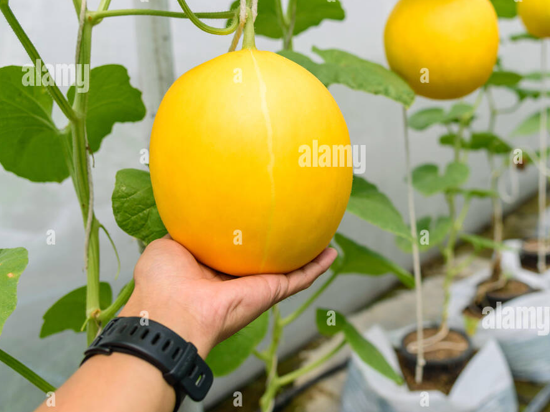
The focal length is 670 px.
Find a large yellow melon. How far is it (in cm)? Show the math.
Location: (251, 164)
Endpoints: (233, 52), (269, 272)
Apparent size = sqrt((269 - 233)**2 + (272 - 52)**2) = 223 px
Real size ~ 14.5 cm
Depth = focal length * real size / apparent size = 670 * 14.5 / 223 = 43.6 cm
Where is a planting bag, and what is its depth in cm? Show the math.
Location: (440, 408)
Endpoints: (343, 391), (517, 395)
Apparent size = sqrt((517 - 343)**2 + (395 - 391)**2) = 174 px
Real size ~ 29.5 cm
Depth = focal length * real size / apparent size = 670 * 29.5 / 174 = 113.6 cm
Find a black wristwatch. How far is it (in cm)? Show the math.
Location: (156, 353)
Endpoints: (106, 326), (211, 383)
Apparent size = sqrt((211 - 106)**2 + (383 - 326)**2) = 119 px
Real size ~ 7.8 cm
Depth = focal length * real size / apparent size = 670 * 7.8 / 119 = 43.9 cm
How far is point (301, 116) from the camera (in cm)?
43.6
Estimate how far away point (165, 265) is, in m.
0.474
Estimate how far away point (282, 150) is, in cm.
42.4
